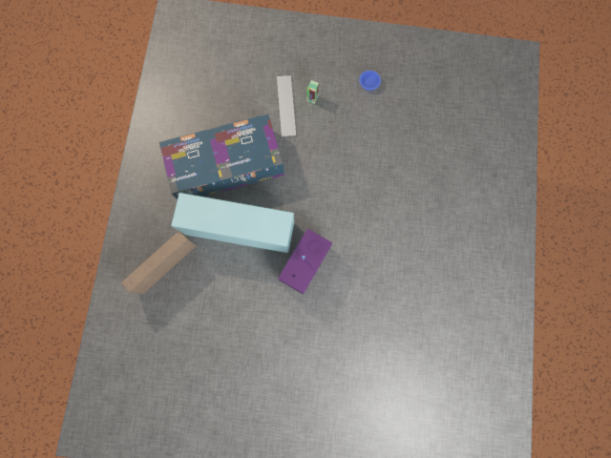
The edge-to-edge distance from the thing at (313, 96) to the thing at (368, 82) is 4.0 inches.
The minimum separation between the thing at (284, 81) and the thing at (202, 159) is 0.8 inches.
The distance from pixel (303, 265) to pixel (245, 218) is 5.8 inches.
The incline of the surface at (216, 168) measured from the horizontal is 0°.
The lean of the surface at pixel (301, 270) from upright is 89°.
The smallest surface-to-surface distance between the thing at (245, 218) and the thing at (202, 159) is 0.3 inches.
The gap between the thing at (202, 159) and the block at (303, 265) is 5.7 inches.
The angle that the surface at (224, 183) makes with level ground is 89°.
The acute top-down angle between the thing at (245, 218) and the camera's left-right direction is 10°.
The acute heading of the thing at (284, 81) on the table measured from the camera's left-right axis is 85°.
